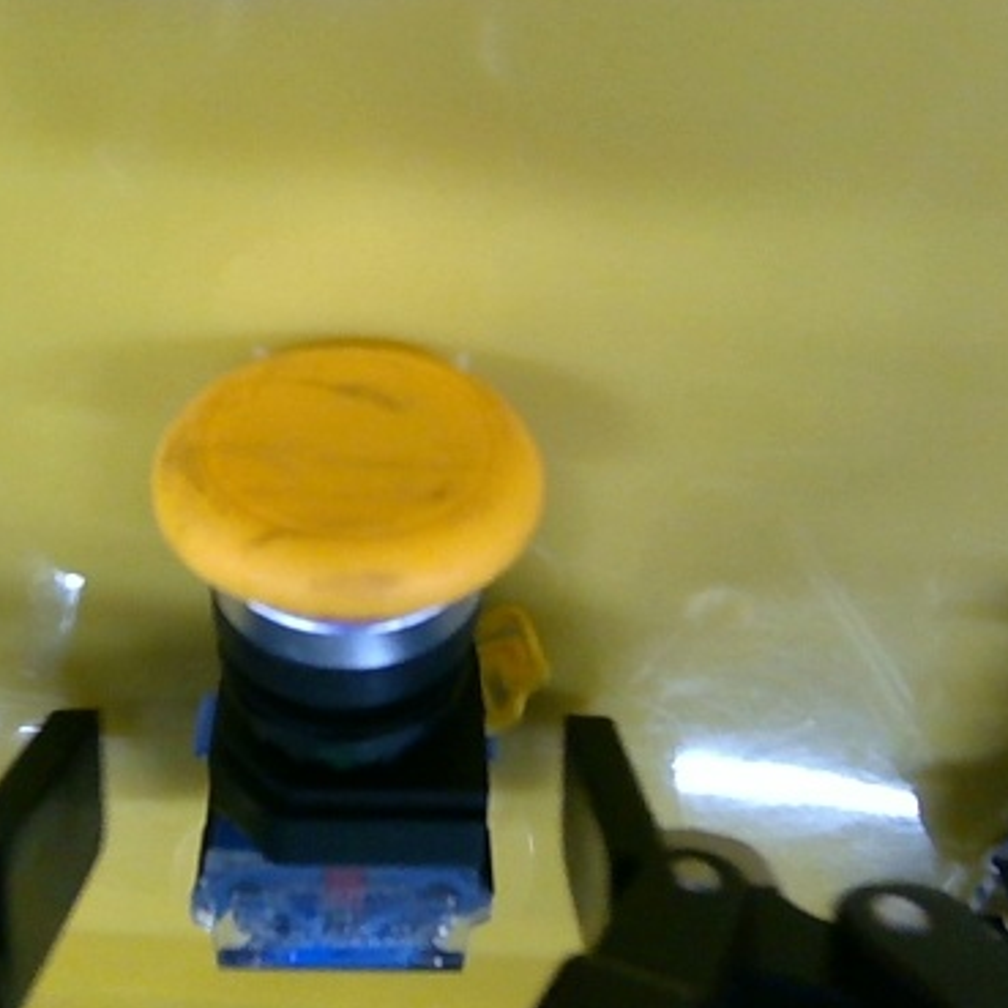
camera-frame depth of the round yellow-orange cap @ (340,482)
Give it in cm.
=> approx. 10.4 centimeters
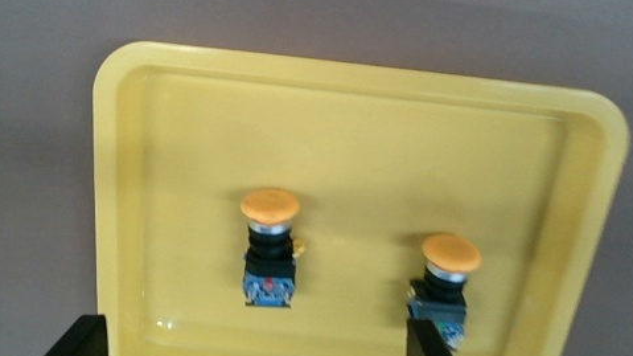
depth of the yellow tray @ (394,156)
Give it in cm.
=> approx. 35.0 centimeters
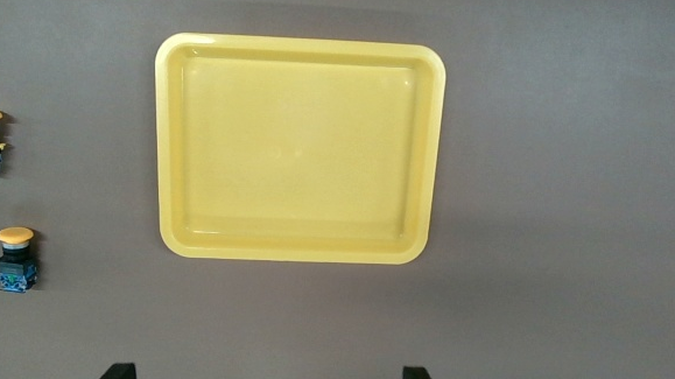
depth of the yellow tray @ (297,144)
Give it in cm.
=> approx. 56.1 centimeters
